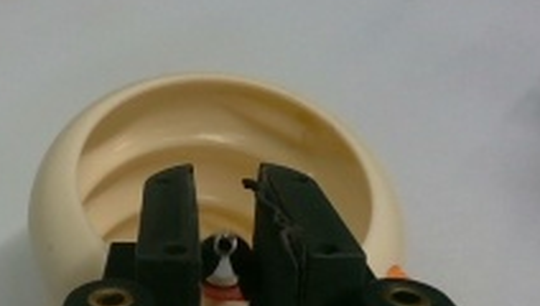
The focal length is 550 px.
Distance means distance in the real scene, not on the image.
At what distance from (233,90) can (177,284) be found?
0.371ft

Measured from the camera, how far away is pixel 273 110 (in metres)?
0.186

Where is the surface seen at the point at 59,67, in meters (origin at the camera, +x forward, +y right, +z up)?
(0.313, -0.123, 0.051)

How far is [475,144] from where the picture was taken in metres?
0.338

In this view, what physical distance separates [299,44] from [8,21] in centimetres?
18.7

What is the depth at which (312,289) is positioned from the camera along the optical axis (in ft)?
0.255

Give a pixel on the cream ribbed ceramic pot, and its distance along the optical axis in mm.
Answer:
(212,177), 199 mm

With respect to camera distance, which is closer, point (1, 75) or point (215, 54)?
point (1, 75)

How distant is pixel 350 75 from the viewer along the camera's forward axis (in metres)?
0.361

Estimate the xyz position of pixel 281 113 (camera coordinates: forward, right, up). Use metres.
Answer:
(0.186, 0.003, 0.013)

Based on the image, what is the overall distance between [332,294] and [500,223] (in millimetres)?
244

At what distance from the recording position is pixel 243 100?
0.607 feet

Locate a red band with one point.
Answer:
(222, 291)

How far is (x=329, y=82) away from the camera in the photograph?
13.85 inches

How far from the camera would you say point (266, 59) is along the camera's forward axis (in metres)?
0.356

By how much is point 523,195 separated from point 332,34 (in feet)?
0.508

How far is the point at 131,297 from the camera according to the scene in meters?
0.070

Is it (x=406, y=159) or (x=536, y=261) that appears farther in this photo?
(x=406, y=159)

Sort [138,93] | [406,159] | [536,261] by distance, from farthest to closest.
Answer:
[406,159]
[536,261]
[138,93]
